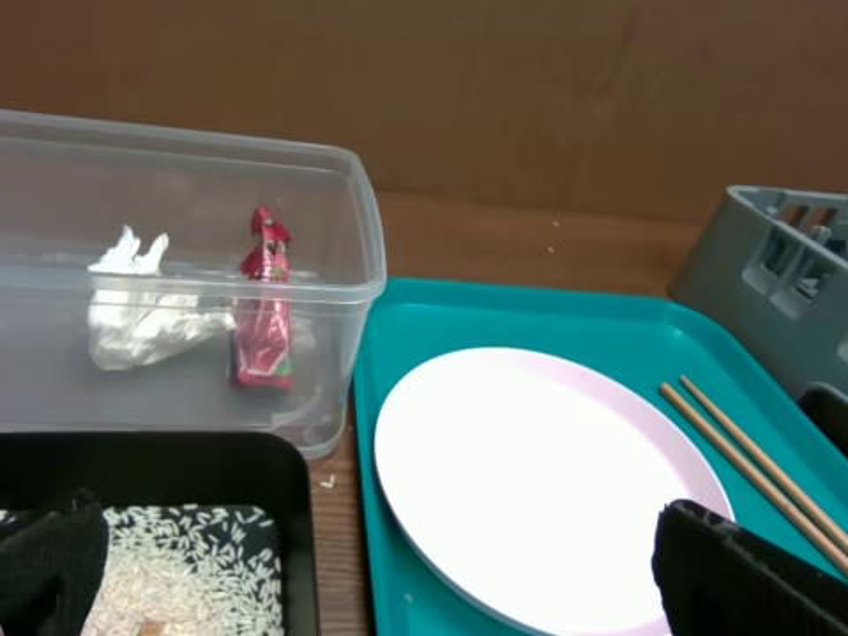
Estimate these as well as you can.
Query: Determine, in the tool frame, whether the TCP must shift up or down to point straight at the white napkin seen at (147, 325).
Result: Down
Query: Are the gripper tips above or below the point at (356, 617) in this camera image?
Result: Above
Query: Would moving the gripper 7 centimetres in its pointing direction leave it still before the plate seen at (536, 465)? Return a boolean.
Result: True
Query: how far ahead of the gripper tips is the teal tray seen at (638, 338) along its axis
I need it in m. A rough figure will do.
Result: 0.33 metres
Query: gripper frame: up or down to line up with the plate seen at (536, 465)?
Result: Down
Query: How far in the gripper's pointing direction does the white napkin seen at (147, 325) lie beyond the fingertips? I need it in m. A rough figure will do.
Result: 0.15 metres
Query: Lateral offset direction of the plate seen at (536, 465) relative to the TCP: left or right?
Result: Right
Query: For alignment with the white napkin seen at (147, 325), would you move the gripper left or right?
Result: Left
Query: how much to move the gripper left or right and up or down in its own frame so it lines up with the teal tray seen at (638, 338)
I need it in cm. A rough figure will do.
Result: Right: 20 centimetres, then down: 14 centimetres
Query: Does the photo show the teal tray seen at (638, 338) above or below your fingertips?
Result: Above
